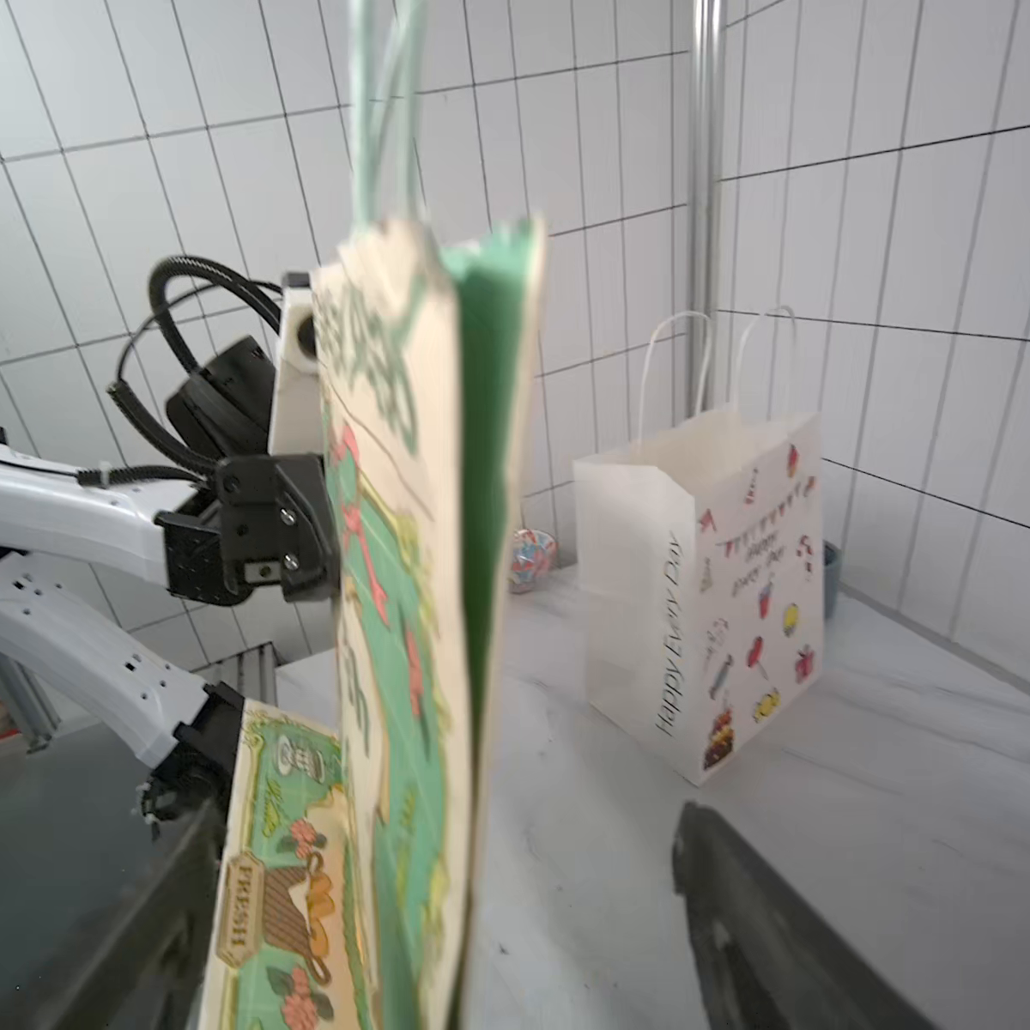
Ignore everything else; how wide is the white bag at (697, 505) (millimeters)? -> 236 millimeters
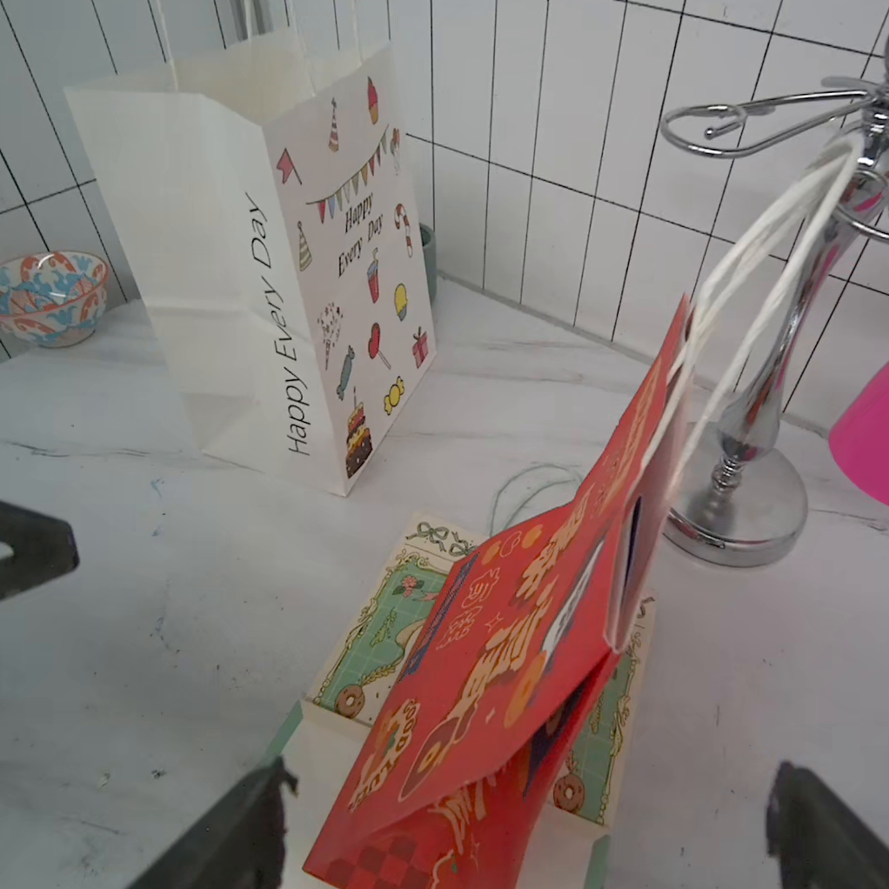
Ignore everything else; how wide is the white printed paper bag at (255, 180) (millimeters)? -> 220 millimeters
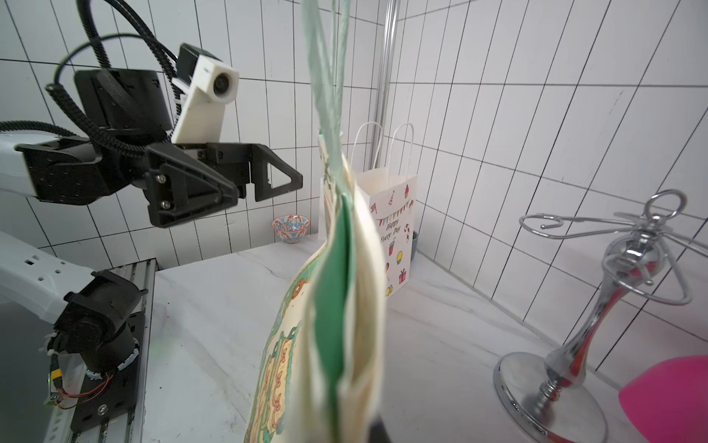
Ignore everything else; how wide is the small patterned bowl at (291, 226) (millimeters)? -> 100 millimeters
